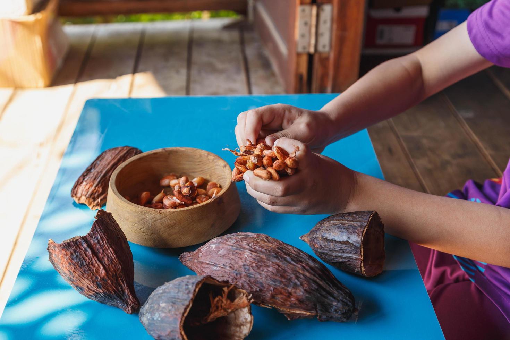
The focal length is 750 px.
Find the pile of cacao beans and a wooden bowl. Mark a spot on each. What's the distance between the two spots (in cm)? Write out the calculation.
Pile of cacao beans: pixel (179, 193), depth: about 86.5 cm
Wooden bowl: pixel (172, 219), depth: about 81.7 cm
Offset in the image plane: about 2.7 cm
Depth offset = 86.5 - 81.7 = 4.8 cm
Distance = sqrt(offset in the image plane^2 + depth offset^2) = sqrt(2.7^2 + 4.8^2) = 5.5 cm
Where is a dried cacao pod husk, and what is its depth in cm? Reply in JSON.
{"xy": [274, 275], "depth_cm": 77.0}
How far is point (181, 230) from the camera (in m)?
0.825
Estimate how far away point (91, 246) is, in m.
0.788
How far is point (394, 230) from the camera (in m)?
0.855
